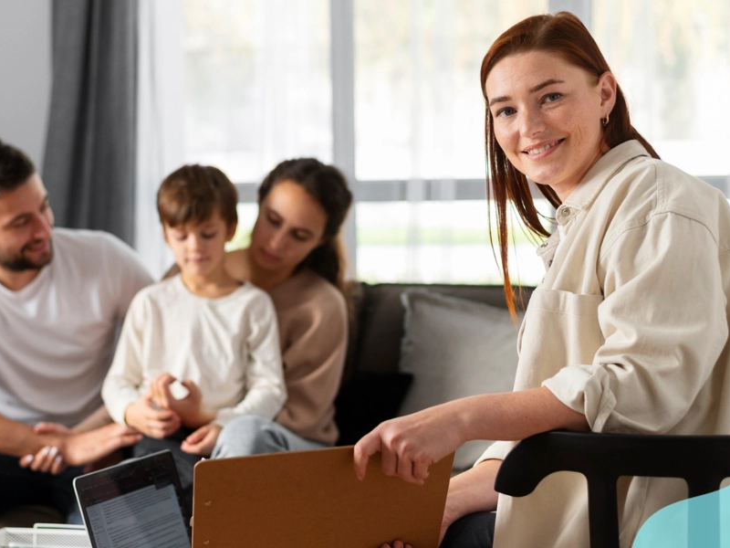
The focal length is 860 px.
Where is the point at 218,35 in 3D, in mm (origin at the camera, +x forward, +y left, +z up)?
(3032, 520, 847)

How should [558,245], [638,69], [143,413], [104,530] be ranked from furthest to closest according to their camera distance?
[638,69] → [143,413] → [104,530] → [558,245]

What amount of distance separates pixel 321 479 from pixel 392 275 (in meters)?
2.03

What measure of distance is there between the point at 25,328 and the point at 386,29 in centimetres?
155

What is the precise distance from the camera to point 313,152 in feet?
9.71

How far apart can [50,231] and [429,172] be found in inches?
50.4

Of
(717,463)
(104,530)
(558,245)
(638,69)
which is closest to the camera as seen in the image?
(717,463)

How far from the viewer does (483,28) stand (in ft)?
9.22

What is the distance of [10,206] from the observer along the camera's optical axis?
1.99 m

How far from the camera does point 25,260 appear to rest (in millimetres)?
2044

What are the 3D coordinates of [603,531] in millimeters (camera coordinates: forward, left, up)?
(882, -239, -258)

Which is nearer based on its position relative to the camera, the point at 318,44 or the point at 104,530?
the point at 104,530

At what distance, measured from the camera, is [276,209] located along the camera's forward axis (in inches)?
82.2

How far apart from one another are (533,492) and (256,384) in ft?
3.29

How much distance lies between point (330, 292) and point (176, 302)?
0.38m

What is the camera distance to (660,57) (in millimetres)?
2696

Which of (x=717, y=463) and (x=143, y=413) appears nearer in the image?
(x=717, y=463)

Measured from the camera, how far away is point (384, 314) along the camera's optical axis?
92.4 inches

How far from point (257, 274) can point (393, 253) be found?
0.83 meters

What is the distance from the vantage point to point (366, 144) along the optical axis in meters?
2.94

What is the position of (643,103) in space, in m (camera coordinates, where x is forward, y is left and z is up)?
(2.70, -0.85, 0.52)

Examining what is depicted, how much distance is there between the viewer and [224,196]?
78.2 inches

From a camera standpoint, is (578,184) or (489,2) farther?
(489,2)
